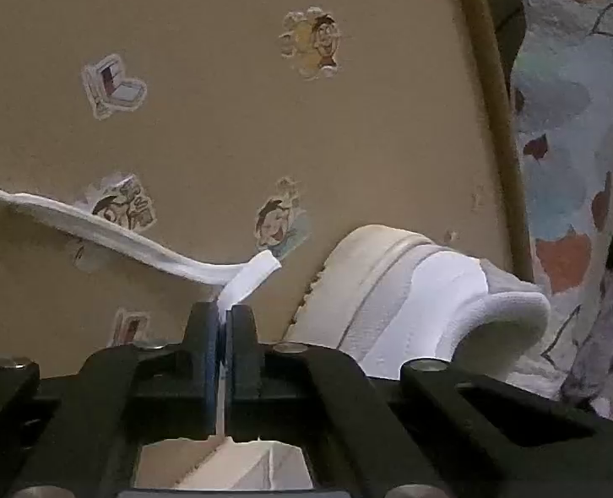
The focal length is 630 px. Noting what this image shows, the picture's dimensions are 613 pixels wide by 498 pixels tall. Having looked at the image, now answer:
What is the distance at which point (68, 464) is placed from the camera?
0.07 m

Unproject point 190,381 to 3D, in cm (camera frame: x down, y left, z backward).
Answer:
(2.2, 1.8, -10.1)

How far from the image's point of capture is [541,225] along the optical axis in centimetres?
86.5

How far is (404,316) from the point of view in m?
0.21

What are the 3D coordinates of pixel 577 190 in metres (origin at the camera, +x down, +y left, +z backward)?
(-0.075, -0.399, -0.866)

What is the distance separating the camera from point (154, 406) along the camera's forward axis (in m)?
0.09

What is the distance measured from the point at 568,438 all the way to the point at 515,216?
347 millimetres

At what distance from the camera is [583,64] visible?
3.111 ft

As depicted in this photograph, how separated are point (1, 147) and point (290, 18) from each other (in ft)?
0.38

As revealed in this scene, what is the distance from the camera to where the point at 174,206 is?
18.8 centimetres

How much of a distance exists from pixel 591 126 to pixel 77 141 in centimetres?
91.1

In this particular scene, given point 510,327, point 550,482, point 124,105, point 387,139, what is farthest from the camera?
point 387,139

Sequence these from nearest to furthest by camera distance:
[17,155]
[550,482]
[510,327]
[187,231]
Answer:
1. [550,482]
2. [17,155]
3. [187,231]
4. [510,327]

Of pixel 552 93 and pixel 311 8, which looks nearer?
pixel 311 8

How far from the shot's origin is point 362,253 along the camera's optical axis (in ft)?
0.79

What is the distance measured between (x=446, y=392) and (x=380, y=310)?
5.02 inches

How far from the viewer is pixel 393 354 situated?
0.21 meters

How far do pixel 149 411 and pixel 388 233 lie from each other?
167mm

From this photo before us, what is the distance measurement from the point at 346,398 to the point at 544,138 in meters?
0.94

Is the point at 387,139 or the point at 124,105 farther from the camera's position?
the point at 387,139

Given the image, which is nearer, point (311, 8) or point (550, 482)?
point (550, 482)

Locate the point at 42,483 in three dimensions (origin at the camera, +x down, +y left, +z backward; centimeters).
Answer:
(2.7, 2.8, -6.2)

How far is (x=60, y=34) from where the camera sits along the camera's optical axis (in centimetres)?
14.7
